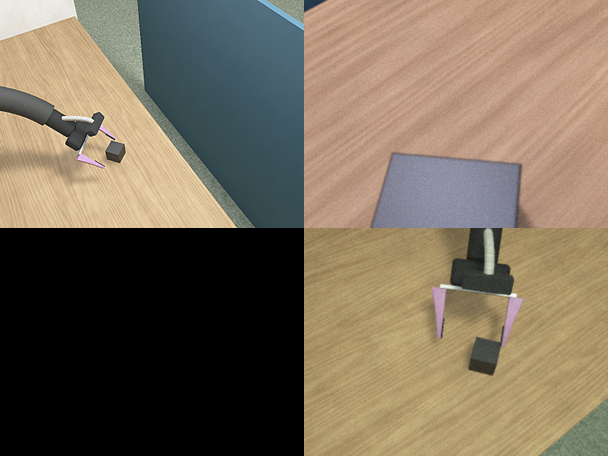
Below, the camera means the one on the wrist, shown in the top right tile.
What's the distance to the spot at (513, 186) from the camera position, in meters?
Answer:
0.113 m
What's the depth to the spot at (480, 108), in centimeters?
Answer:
18.1 cm
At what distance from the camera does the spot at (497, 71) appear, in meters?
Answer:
0.192 m
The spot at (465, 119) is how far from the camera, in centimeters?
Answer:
17.9 cm
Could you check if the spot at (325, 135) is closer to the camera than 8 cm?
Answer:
nope
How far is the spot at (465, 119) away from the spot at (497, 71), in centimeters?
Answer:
3.3 cm
